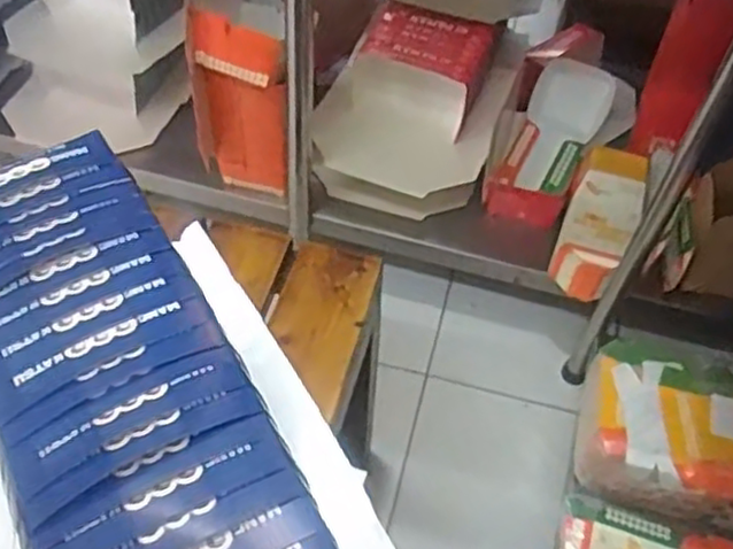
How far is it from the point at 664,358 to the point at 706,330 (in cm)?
22.1

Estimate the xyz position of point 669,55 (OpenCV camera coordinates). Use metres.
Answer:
(0.490, -0.354, 1.260)

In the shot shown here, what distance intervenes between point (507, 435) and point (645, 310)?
304mm

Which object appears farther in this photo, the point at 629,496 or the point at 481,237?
the point at 481,237

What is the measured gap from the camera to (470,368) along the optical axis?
1.35m

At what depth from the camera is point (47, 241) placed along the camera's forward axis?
670 millimetres

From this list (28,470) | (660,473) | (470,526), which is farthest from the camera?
(470,526)

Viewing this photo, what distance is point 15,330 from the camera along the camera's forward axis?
24.21 inches

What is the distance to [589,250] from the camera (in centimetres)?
120.7

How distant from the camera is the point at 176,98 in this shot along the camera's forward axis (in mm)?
1475

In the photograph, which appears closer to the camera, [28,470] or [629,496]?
[28,470]

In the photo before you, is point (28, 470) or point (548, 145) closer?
point (28, 470)

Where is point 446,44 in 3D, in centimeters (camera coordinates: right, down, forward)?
(12.7, -36.6, 123.8)

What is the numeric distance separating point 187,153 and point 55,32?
0.32 metres

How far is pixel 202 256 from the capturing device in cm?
80.8

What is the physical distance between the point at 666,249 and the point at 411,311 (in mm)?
439

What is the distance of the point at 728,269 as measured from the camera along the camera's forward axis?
1181mm

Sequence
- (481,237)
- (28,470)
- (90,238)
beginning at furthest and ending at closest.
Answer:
(481,237) → (90,238) → (28,470)

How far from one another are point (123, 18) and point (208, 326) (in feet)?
3.05

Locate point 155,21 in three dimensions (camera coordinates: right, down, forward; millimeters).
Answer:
(-370, -445, 1367)

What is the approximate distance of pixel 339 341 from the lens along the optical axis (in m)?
0.77

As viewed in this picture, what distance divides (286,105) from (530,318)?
63.8 cm

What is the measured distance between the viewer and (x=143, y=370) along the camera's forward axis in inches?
23.01
